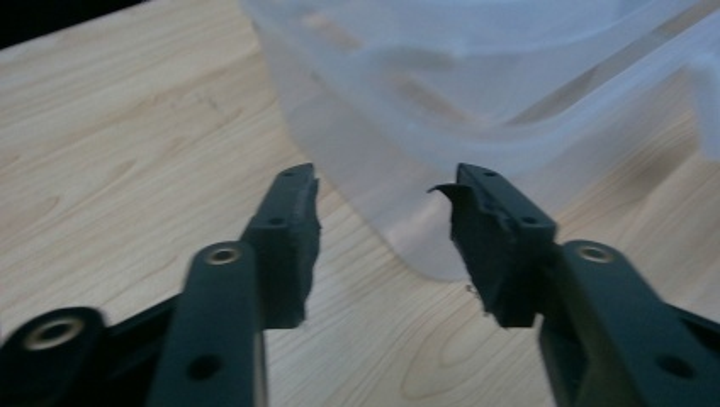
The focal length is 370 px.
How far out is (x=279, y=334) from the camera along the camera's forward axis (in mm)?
179

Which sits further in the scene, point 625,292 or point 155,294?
point 155,294

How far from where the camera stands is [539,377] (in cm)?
16.3

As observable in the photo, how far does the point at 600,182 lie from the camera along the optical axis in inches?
8.77

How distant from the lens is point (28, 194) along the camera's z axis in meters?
0.243

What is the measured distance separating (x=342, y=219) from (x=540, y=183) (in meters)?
0.121

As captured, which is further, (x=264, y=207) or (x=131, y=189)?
(x=131, y=189)

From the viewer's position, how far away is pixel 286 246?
3.15 inches

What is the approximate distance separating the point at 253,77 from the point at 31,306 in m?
0.214

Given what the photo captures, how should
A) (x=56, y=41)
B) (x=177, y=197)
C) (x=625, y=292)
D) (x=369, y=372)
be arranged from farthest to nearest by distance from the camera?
(x=56, y=41)
(x=177, y=197)
(x=369, y=372)
(x=625, y=292)

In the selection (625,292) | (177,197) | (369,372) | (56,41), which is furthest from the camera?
(56,41)

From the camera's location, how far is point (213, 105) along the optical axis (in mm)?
288

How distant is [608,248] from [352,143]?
137 mm

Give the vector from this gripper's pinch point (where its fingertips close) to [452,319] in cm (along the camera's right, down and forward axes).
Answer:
(3.5, 5.5, 6.8)

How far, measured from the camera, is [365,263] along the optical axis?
19.9 centimetres

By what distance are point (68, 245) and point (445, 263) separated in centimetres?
21.9

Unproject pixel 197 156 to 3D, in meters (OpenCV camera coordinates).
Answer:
(-0.112, -0.033, 0.254)

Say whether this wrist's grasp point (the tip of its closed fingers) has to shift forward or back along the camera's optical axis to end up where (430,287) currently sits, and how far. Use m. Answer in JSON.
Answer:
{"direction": "forward", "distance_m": 0.078}

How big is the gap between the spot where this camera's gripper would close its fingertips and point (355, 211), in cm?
10.8

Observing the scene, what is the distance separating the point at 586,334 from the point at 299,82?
0.184 metres

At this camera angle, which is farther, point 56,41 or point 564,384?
point 56,41

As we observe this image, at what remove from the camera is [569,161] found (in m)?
0.227

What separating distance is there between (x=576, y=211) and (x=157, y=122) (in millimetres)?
295

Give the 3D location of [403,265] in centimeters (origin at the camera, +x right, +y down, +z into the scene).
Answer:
(2.3, 3.3, 19.7)

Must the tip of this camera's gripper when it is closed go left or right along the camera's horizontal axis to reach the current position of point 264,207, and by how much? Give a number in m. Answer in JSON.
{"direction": "left", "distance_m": 0.033}

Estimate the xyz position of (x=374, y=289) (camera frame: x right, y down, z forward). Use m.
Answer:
(0.007, 0.044, 0.190)

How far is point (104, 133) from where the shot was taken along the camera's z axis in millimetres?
276
